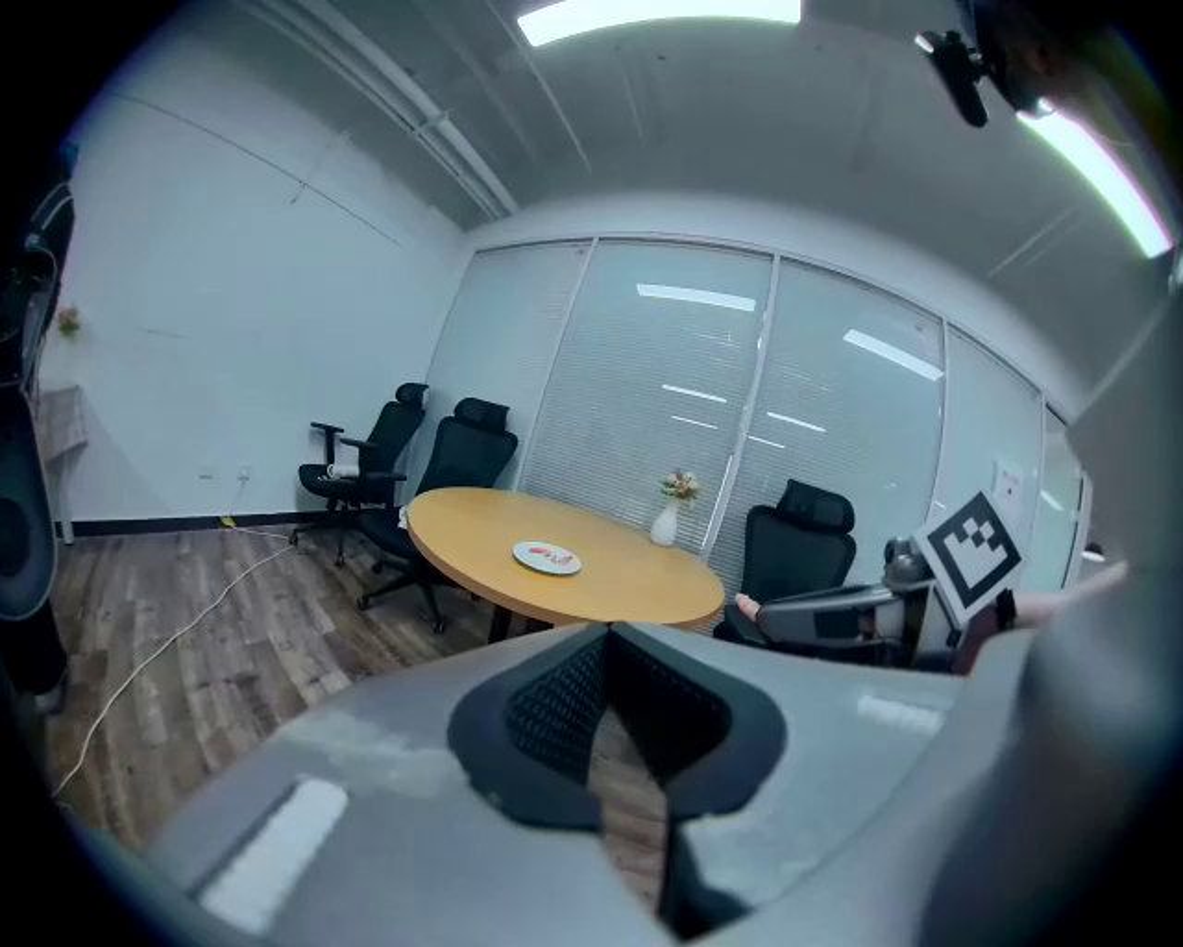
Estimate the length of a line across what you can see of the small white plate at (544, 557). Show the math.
Physical size ≈ 15.0 cm
Edges: (514, 546), (578, 568)
Apparent size = √((578 - 514)² + (568 - 546)²) = 68 px
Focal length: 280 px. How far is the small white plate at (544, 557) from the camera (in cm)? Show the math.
Depth = focal length · physical size / apparent size = 280 · 15.0 / 68 = 61.8 cm
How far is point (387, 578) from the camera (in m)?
1.317
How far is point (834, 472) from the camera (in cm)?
102.3
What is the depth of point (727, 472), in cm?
118.4
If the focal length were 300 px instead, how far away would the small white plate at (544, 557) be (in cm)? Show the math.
Depth = focal length · physical size / apparent size = 300 · 15.0 / 68 = 66.2 cm
